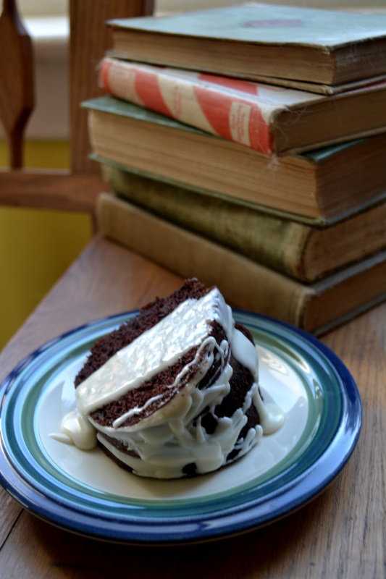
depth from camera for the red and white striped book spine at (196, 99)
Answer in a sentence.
Along the camera's viewing axis, the red and white striped book spine at (196, 99) is 86.5cm out.
